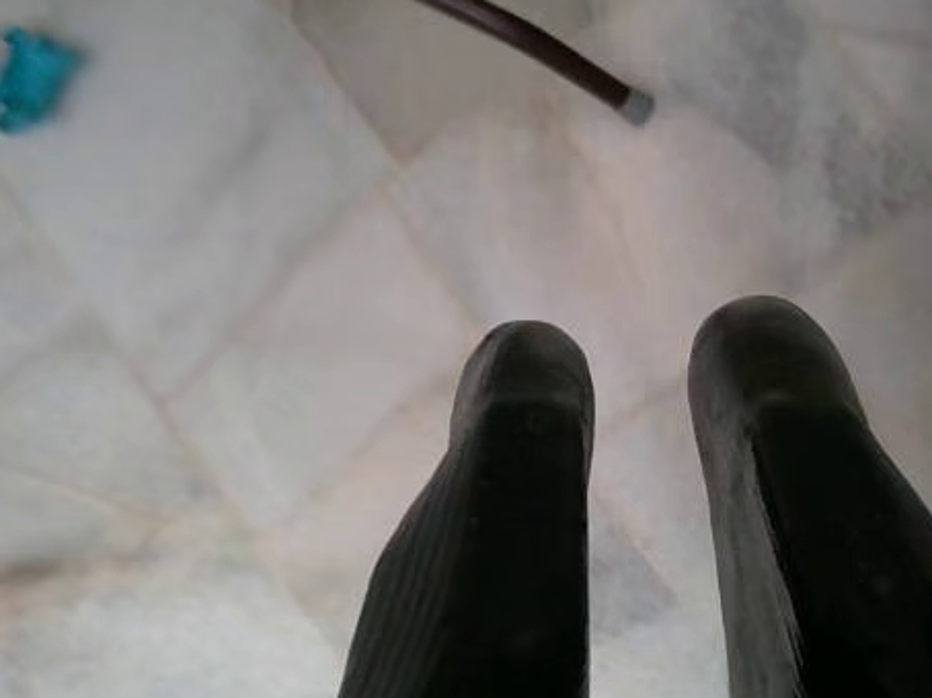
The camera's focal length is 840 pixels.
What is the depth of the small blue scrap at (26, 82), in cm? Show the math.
True size ≈ 10.3 cm
Endpoints: (4, 133), (48, 35)
Size in pixels = √((48 - 4)² + (133 - 35)²) = 107 px
Distance from the camera = focal length · true size / size in pixels = 840 · 10.3 / 107 = 80.9 cm
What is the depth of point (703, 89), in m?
0.681
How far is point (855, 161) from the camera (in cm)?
66.4
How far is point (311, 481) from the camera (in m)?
0.701
